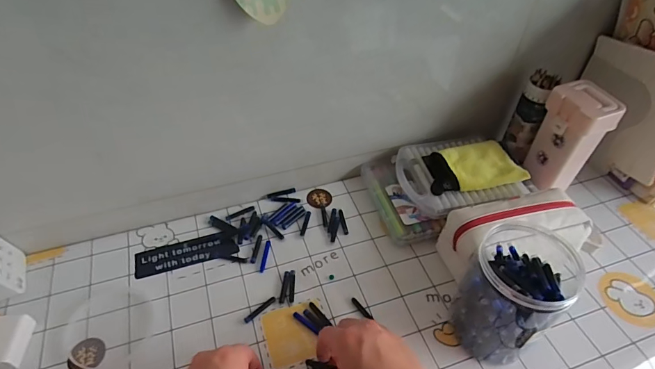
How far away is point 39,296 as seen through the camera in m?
0.52

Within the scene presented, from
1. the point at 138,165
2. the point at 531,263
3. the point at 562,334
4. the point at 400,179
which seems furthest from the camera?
the point at 400,179

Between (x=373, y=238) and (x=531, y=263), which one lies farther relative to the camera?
(x=373, y=238)

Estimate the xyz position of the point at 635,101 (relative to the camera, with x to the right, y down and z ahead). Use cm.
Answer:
(48.4, -13.0, 62.2)

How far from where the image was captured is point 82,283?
0.53 meters

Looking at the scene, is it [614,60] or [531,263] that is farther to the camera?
[614,60]

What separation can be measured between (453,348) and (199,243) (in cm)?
37.2

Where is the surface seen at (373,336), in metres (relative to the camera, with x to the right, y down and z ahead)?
(0.045, 0.148, 0.385)

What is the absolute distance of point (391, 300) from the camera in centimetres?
52.4

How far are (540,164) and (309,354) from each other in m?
0.47

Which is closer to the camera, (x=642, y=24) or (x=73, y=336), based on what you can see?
(x=73, y=336)

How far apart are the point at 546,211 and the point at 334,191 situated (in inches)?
12.27

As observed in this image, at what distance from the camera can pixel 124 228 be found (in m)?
0.59

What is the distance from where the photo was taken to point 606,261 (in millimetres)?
582

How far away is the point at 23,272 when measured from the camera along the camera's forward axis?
53.6cm

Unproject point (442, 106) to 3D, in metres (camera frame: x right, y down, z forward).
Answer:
(0.188, -0.127, 0.647)

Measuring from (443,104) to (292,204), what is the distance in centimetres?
29.5

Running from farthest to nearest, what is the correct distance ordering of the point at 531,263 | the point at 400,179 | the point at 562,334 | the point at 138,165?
the point at 400,179
the point at 138,165
the point at 562,334
the point at 531,263

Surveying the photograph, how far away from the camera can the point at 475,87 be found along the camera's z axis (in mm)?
639

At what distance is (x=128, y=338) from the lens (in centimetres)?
48.1

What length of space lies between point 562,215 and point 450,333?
21.5 centimetres

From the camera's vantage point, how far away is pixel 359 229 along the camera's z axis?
60.3 cm

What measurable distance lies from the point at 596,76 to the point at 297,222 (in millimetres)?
553
